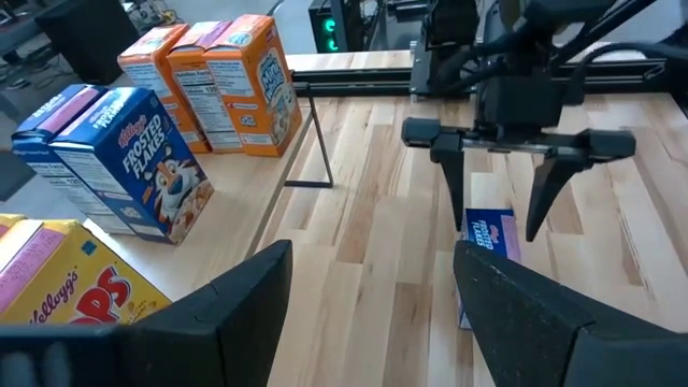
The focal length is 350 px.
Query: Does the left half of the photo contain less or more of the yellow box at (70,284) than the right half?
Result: more
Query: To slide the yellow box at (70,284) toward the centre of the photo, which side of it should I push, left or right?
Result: left
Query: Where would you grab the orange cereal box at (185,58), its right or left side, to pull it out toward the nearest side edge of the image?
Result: left
